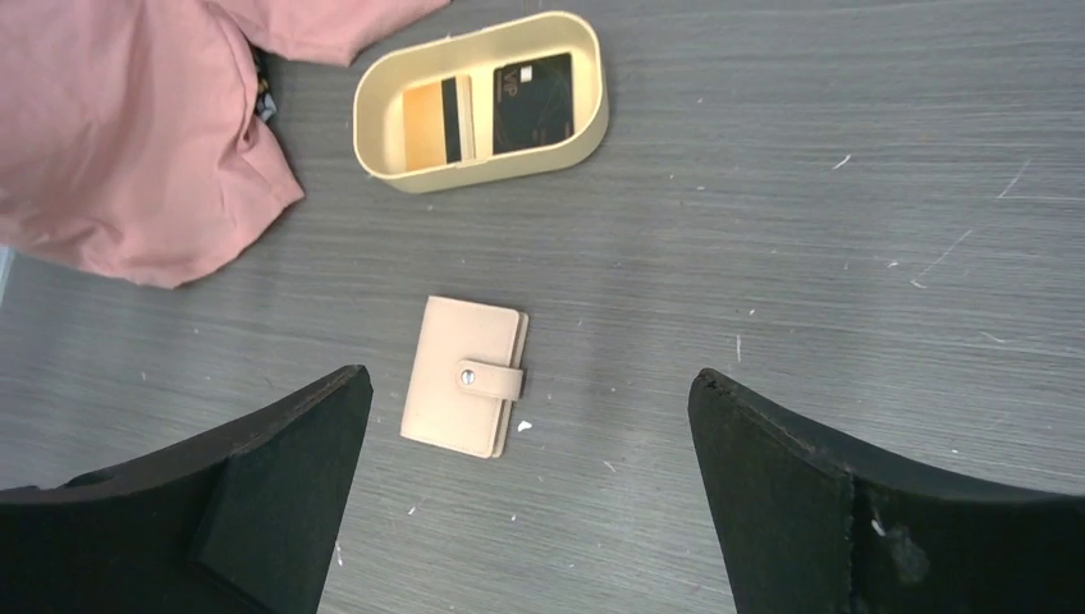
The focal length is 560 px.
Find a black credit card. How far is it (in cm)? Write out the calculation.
Position in the image: (534, 102)
Edges: (492, 105), (572, 102)
Apparent size = √((572 − 492)² + (105 − 102)²) = 80 px
Actual size ≈ 6.2 cm
Depth = focal length × actual size / apparent size = 560 × 6.2 / 80 = 43.4 cm
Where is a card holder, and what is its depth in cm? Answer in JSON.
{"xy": [463, 376], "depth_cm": 38.6}
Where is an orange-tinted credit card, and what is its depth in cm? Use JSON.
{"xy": [429, 122], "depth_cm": 43.7}
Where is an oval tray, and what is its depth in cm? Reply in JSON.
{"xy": [486, 173], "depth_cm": 40.2}
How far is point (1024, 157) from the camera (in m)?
0.323
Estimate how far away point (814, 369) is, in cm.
34.0
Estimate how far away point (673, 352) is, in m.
0.366
